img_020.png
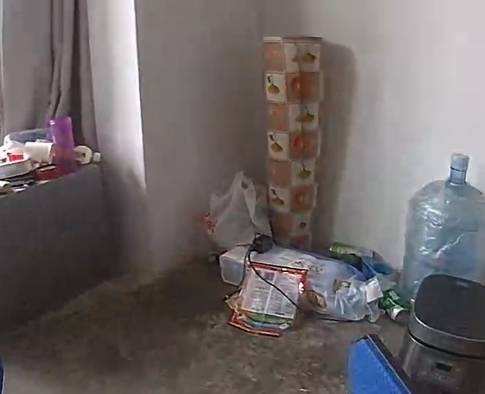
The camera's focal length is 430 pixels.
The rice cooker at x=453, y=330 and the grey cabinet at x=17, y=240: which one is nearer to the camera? The rice cooker.
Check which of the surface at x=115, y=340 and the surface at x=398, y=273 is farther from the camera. The surface at x=398, y=273.
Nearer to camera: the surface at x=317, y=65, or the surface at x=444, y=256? The surface at x=444, y=256.
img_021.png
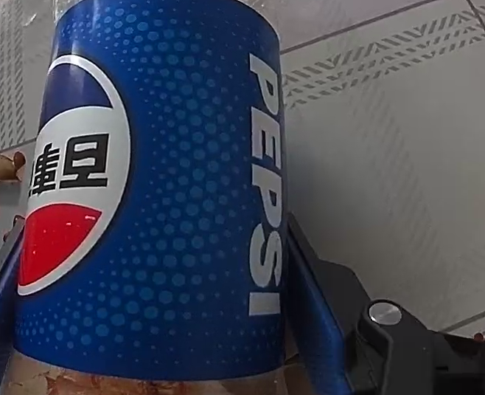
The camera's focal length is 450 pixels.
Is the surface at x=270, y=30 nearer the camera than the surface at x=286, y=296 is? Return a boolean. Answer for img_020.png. False
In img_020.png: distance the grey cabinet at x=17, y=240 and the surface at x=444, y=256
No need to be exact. 1.2 m.
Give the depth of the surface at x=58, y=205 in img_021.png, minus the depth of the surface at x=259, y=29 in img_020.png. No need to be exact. -1.5 m.
